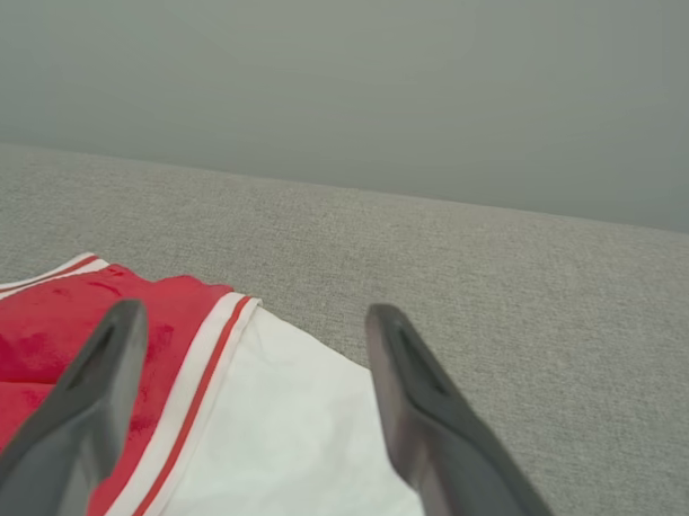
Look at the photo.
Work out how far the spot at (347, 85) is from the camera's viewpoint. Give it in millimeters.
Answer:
551mm.
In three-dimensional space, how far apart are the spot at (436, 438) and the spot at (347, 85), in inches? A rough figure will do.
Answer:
20in.
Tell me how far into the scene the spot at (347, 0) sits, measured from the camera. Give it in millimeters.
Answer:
505mm.
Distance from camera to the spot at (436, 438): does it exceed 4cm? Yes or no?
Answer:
Yes.
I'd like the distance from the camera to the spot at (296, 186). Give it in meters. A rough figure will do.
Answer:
0.41m.
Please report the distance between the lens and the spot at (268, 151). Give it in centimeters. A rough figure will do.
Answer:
60cm.
